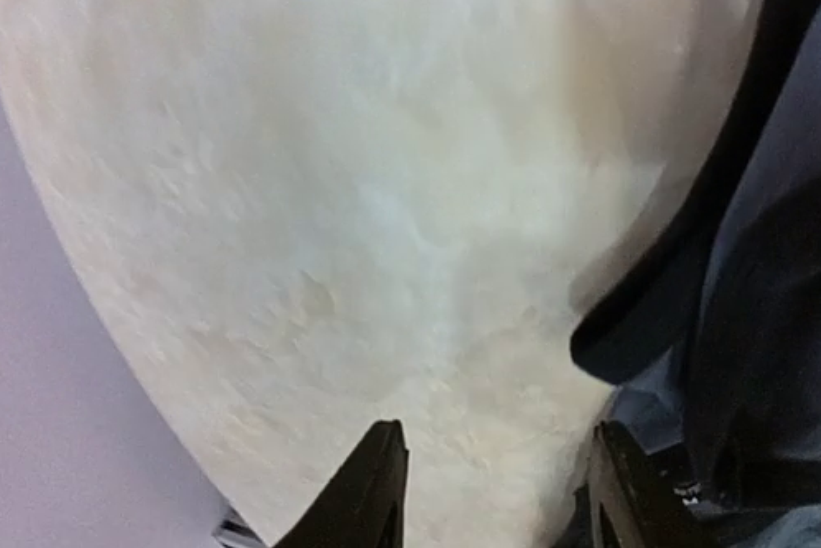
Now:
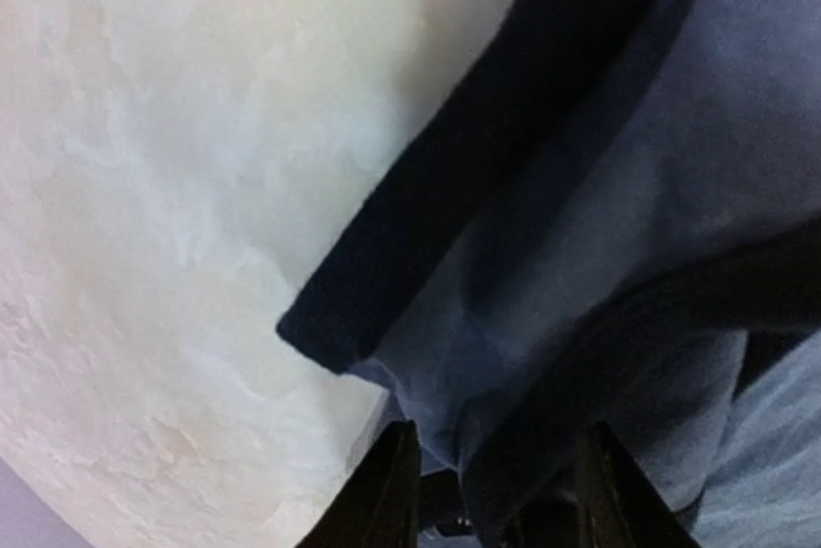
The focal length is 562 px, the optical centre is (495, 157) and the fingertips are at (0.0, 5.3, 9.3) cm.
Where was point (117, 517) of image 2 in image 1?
[215, 395]
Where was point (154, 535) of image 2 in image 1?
[249, 418]
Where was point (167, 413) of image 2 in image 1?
[319, 265]
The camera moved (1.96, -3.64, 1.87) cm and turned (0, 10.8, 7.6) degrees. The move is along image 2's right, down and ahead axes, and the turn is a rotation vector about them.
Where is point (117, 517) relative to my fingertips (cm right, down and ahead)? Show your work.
Same point in image 1: (215, 395)
Lens distortion: too large to triangulate
Depth by eye ≈ 19.3 cm
Right of the camera ≈ -18.5 cm
Down from the camera ≈ 17.6 cm
From the fingertips = (right, down, depth) − fingertips = (-18.5, 17.6, 19.3) − (0.0, 5.3, 9.3) = (-18.5, 12.3, 10.0) cm
If I closed now, would that point be between the fingertips? no
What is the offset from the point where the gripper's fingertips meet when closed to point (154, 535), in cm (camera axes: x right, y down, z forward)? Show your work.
Same point in image 1: (249, 418)
Lens distortion: too large to triangulate
Depth by eye ≈ 19.4 cm
Right of the camera ≈ -16.5 cm
Down from the camera ≈ 18.2 cm
From the fingertips = (right, down, depth) − fingertips = (-16.5, 18.2, 19.4) − (0.0, 5.3, 9.3) = (-16.5, 12.9, 10.1) cm
If I closed now, would that point be between the fingertips? no
